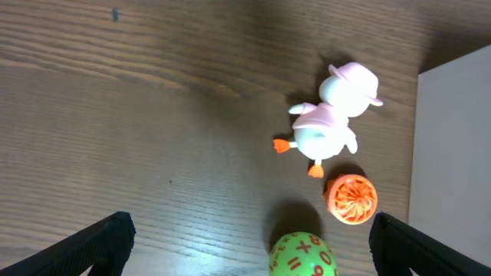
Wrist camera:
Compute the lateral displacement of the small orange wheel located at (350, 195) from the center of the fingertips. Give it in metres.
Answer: 0.107 m right
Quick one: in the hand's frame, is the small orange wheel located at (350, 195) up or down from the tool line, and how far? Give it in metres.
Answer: 0.094 m down
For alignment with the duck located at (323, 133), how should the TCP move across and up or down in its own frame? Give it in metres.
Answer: 0.072 m right; 0.026 m down
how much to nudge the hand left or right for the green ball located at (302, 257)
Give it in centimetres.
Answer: 5.0 cm right
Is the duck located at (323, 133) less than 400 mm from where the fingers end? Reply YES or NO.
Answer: YES
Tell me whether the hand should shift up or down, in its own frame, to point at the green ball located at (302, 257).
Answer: down
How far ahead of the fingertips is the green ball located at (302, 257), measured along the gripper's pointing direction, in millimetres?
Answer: 80 mm
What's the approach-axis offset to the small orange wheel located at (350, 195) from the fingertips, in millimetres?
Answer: 135 mm
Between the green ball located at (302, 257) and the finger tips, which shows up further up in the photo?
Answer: the finger tips
